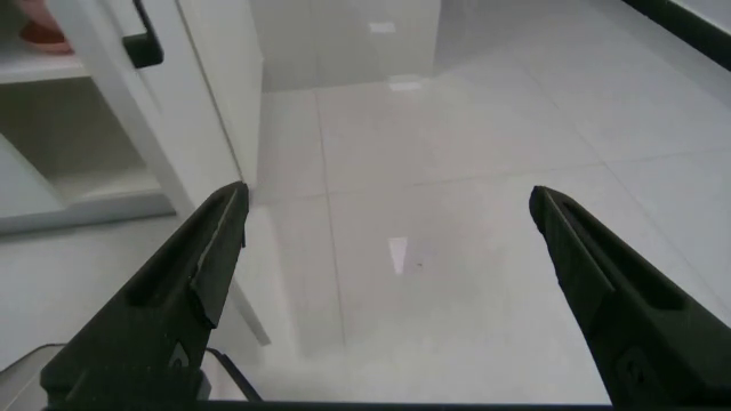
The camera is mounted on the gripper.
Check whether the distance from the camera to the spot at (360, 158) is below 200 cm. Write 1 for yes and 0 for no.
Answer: 1
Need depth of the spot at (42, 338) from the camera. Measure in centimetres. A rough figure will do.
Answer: 73
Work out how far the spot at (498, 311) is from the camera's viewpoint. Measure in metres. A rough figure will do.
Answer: 0.74
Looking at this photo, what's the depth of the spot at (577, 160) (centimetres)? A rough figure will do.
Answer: 100
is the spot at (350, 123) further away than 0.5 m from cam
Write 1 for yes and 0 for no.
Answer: 1
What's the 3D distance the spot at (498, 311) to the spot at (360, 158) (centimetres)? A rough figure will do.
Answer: 52
